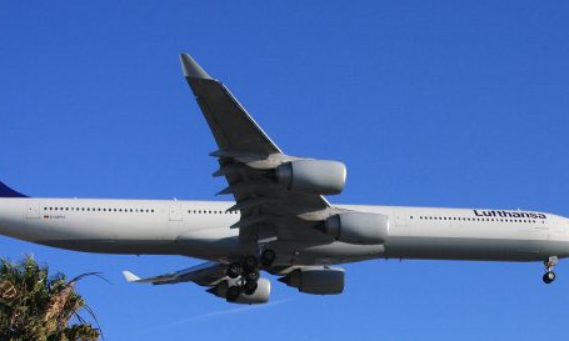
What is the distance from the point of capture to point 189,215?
92.7 feet

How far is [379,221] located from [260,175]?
12.0 feet

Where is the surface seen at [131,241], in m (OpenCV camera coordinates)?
(-4.68, 2.19, 27.86)

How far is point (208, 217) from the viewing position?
2836 centimetres

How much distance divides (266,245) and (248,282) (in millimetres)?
1570

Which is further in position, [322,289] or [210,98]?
[322,289]

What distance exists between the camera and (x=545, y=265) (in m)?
31.7

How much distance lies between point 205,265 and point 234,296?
7.77ft

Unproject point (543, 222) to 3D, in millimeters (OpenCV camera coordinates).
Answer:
(8805, 1789, 31484)

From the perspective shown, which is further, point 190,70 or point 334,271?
point 334,271

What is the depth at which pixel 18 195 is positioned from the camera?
28.7m

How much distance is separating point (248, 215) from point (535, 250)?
407 inches

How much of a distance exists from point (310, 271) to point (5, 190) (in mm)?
10264

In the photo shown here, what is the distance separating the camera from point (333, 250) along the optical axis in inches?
1112

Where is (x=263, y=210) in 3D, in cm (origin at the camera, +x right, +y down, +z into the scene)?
(-63, 118, 2690)

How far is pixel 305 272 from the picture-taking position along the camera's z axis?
3057 cm

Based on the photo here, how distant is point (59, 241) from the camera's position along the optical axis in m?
27.9

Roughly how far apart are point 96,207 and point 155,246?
7.16 ft

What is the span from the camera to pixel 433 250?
96.3ft

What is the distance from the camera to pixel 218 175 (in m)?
25.0

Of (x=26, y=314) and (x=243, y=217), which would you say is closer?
(x=26, y=314)
